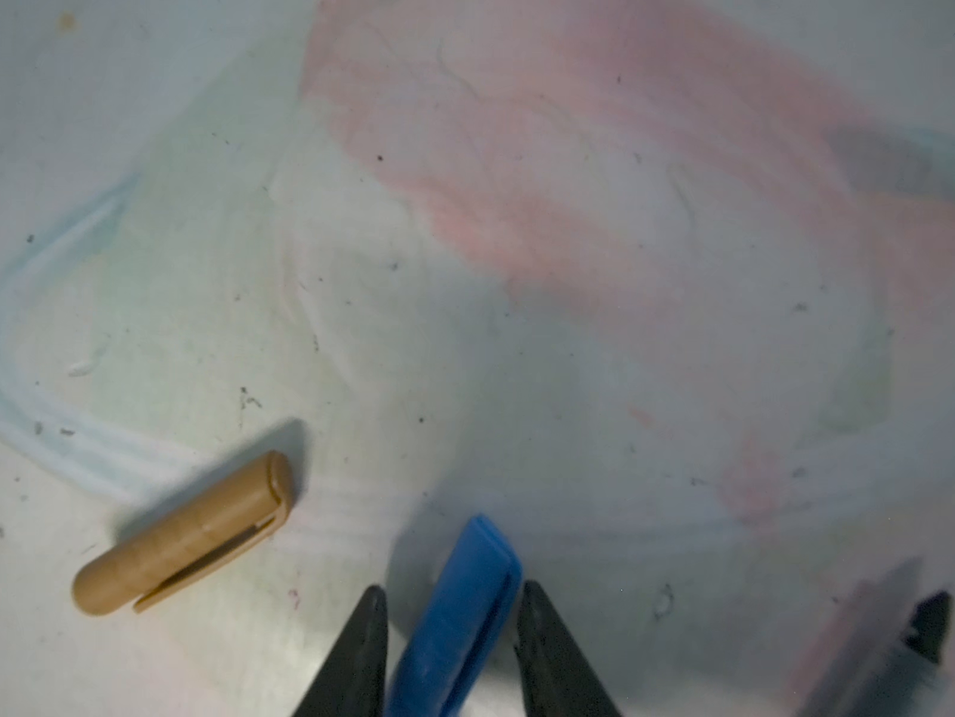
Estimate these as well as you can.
Is the golden-brown cap located at (184, 541)'s width under 3 cm?
Yes
Length of the golden-brown cap located at (184, 541) (longest side)? Round it. Reply in plain English.
6 cm.
What is the depth value of the blue cap located at (459, 628)? Round it. Reply in plain English.
Approximately 9 cm.
